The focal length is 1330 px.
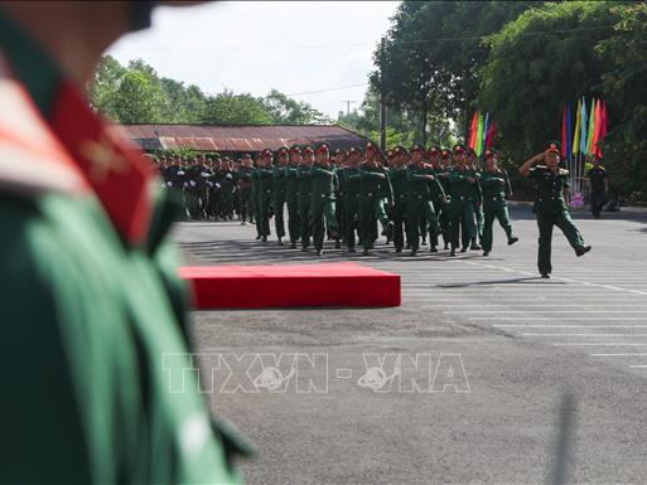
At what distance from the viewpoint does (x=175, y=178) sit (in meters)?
38.9

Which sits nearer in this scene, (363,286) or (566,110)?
(363,286)

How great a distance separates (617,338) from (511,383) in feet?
8.43

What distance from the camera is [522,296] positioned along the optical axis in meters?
13.9

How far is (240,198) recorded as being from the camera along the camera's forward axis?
116 ft

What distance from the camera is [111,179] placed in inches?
34.3

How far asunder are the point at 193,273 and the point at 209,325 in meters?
1.32

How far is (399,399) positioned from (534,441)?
122 centimetres

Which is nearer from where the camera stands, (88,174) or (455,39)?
(88,174)

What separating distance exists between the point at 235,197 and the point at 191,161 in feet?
13.3

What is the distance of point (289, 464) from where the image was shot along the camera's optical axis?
5.97 meters

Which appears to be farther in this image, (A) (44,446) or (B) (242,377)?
(B) (242,377)

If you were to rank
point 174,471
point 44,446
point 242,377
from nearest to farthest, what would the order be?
1. point 44,446
2. point 174,471
3. point 242,377

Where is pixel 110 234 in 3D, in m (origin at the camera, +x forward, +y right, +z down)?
(0.85, -0.14, 0.00)

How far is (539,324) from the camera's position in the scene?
37.0ft

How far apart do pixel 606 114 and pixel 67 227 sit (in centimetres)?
4578

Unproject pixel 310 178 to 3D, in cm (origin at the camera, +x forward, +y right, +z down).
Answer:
(2348, -22, -113)

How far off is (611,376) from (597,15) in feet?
143

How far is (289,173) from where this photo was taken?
81.9 ft

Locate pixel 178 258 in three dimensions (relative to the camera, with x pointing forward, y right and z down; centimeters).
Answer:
(117, -13, 1)

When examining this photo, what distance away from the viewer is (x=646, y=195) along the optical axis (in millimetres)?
45521

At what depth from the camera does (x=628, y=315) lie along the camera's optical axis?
12.1 metres

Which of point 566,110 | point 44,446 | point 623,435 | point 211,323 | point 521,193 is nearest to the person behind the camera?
point 44,446
